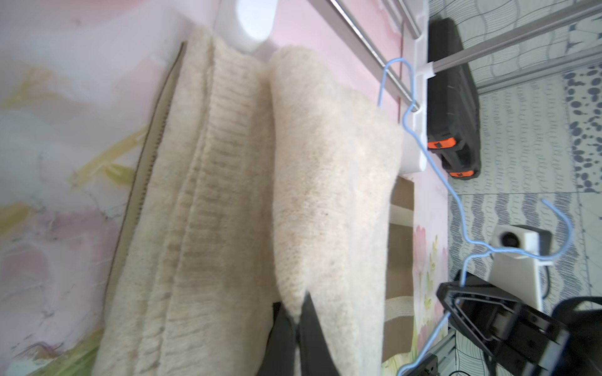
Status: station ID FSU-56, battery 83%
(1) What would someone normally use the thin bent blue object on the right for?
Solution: It is normally used for hanging up clothes.
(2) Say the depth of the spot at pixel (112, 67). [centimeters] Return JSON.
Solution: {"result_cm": 13.5}
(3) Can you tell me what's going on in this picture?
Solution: A cream knitted fabric item lies on a floral-patterned surface near metal rails, with a blue hanger and black robotic equipment on the right.
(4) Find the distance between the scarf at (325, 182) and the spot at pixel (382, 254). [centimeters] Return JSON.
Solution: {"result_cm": 9.7}
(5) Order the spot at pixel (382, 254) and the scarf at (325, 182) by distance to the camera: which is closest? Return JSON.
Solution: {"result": "scarf at (325, 182)"}
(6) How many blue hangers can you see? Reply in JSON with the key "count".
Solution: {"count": 1}
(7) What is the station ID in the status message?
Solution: The station ID is FSU-56.
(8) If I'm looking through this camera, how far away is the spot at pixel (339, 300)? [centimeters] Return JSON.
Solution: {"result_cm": 9.7}
